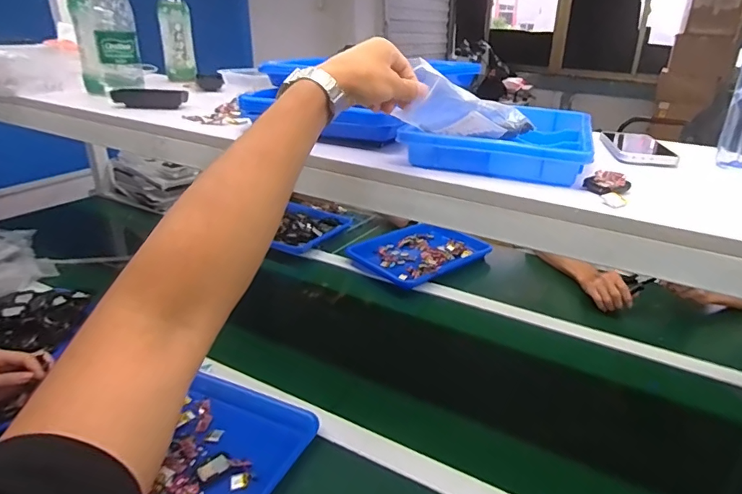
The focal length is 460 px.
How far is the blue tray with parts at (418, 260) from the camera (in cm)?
118.8
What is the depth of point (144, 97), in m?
0.765
